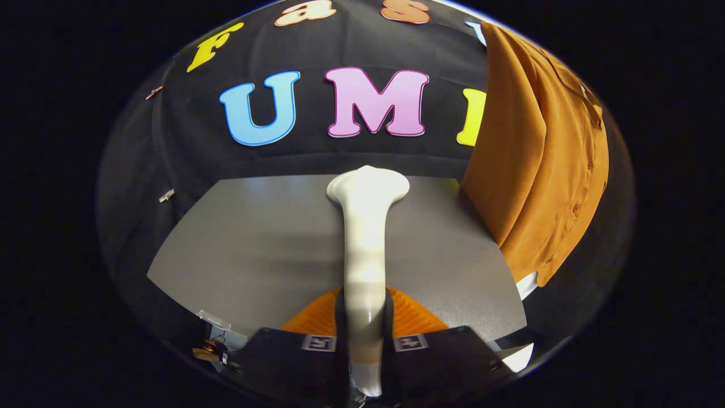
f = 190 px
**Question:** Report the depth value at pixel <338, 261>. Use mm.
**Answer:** It's about 193 millimeters away.

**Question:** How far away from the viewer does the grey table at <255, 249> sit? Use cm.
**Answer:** About 20.0 centimeters from the camera.

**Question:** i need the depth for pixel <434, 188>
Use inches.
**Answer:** Roughly 12.2 inches.

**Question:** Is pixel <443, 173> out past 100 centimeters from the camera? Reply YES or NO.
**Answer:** NO

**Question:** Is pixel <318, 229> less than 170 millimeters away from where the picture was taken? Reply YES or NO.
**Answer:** NO

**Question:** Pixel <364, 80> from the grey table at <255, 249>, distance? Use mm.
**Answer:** Approximately 657 millimeters.

